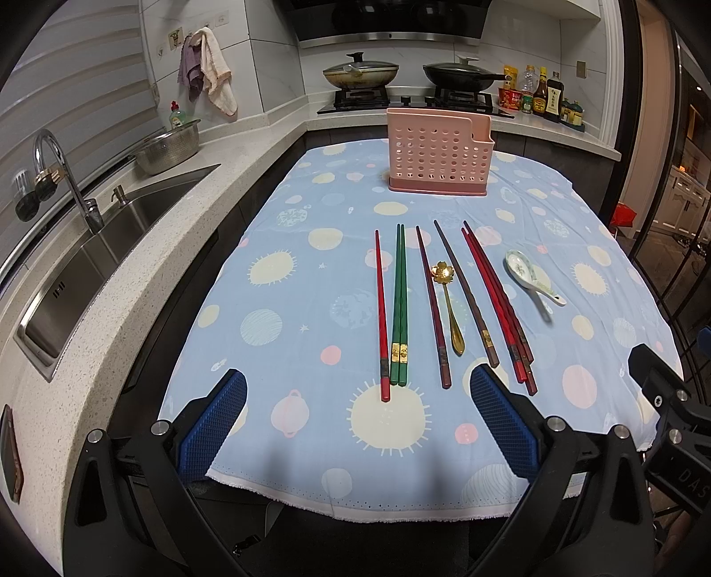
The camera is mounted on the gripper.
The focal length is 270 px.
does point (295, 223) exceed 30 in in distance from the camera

No

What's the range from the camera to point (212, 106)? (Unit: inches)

Close to 28.9 in.

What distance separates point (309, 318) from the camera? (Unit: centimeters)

Roughly 28.2 cm from the viewpoint.

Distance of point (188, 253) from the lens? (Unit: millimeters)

It's about 330 mm away.

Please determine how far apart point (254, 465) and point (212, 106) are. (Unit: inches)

~42.5 in

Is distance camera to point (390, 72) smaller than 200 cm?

Yes

